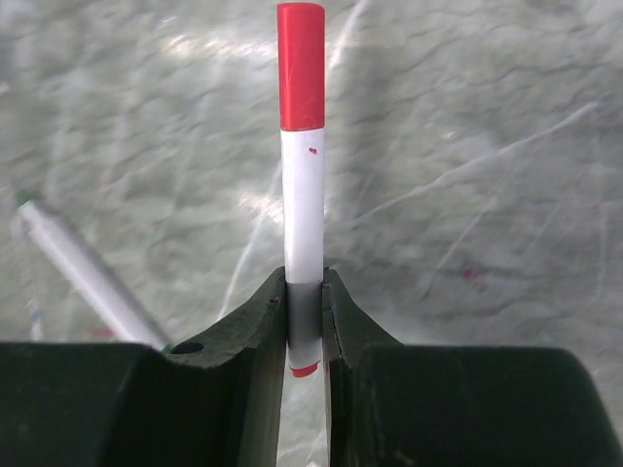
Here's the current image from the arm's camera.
Tell me: the spot at pixel x=124, y=18 or the spot at pixel x=147, y=270, which is nearer the camera? -> spot at pixel x=124, y=18
What's the range from the camera to the spot at pixel x=578, y=37? Measure in millimetres. Digits only. -> 118
What's the range from the camera to the spot at pixel x=34, y=46? Measure in millimetres. Digits only. -> 167
Between the spot at pixel x=147, y=270 and the spot at pixel x=34, y=46, how far is it? Measure in millimetres. Digits only. -> 111
